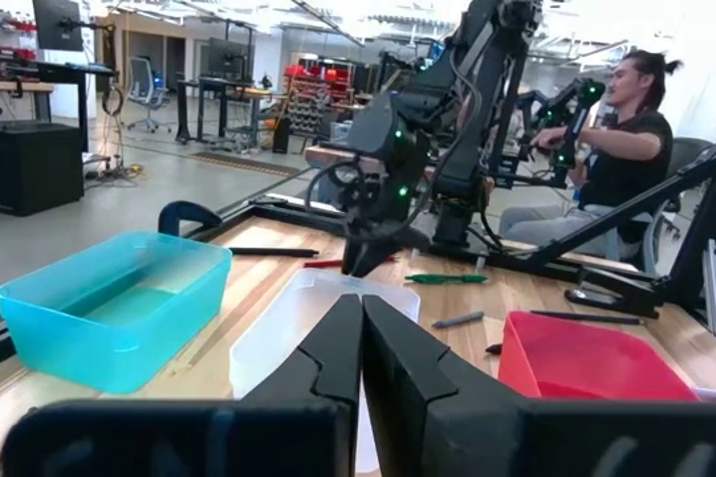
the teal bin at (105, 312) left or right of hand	Left.
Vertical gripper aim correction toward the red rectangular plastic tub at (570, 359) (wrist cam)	Down.
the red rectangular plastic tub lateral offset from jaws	Right: 23.2 cm.
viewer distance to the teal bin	44.8 cm.
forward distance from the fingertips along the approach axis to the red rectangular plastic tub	26.6 cm.
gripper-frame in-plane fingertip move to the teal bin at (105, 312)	Left: 24.4 cm / down: 16.6 cm.
